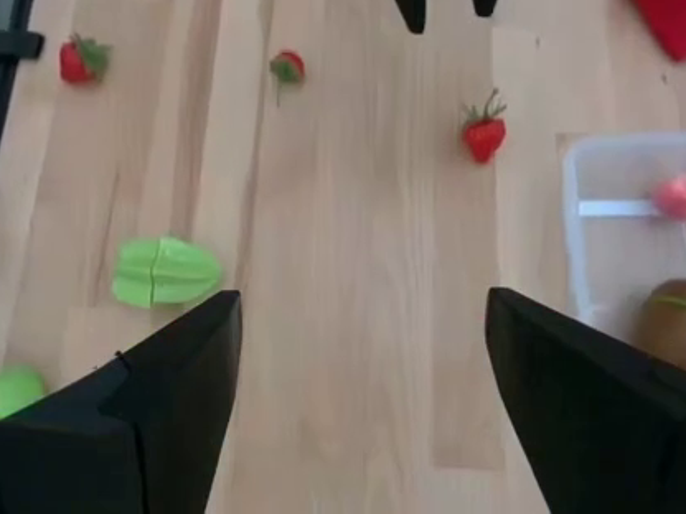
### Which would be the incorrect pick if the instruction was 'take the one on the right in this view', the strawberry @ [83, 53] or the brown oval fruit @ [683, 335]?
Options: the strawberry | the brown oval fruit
the strawberry

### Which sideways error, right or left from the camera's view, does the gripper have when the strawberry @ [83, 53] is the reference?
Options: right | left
right

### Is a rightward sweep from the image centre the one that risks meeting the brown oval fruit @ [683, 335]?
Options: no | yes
yes

